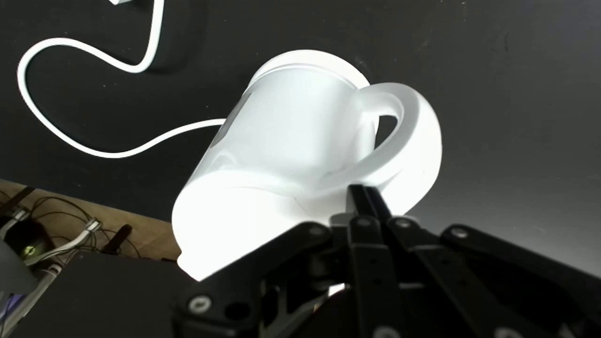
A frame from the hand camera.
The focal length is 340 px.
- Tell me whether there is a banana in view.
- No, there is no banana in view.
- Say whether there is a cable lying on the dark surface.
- Yes, a white cable is lying on the dark surface.
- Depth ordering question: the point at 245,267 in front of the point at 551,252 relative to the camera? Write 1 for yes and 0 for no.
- 1
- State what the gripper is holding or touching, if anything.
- The gripper is right at the edge of the white mug, but it's unclear whether it is touching or holding it.
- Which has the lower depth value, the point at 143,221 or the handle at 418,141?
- Between the handle at 418,141 and the point at 143,221, the nearer to the camera turns out to be the handle at 418,141.
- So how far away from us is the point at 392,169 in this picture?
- Relative to the camera, the point at 392,169 sits at a depth of 17.0 centimeters.
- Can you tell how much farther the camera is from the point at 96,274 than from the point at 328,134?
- The point at 96,274 is more remote from the camera than the point at 328,134 by 59.4 centimeters.
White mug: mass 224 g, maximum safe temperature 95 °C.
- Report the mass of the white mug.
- 224 g
